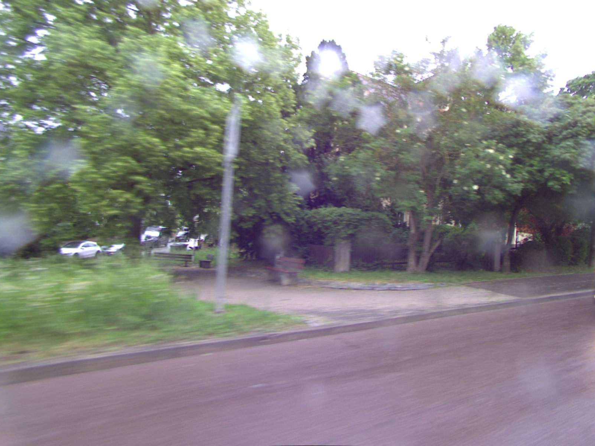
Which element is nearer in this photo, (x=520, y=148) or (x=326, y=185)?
(x=520, y=148)

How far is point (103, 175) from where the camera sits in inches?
359

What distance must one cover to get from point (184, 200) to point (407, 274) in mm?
7744

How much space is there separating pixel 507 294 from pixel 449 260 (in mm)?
6444

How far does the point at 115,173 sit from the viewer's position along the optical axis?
882 cm

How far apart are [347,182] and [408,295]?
159 inches

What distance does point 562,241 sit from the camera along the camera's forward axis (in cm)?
1685

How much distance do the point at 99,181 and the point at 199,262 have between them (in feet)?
42.9

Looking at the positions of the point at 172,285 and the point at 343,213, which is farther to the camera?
the point at 343,213

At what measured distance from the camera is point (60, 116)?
1041 centimetres

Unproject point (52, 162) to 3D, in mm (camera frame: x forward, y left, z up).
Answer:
(10377, 6699, 1577)

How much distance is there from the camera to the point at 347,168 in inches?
408

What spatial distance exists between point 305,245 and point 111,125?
8.53 metres

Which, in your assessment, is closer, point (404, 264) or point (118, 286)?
point (118, 286)

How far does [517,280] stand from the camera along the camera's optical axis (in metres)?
9.76

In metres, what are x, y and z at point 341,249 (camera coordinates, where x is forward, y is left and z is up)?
(12.64, -1.54, -0.90)

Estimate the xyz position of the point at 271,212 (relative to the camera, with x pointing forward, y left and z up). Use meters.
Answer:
(14.32, 1.01, 0.39)

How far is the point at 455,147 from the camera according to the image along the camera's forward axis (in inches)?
392

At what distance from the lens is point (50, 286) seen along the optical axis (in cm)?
471

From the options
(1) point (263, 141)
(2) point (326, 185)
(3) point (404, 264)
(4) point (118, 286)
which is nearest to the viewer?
(4) point (118, 286)

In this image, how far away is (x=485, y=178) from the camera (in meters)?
9.88

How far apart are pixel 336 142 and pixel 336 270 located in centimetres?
417

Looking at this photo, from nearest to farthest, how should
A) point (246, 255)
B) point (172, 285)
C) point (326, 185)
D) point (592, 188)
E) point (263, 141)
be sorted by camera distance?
point (172, 285), point (592, 188), point (263, 141), point (326, 185), point (246, 255)
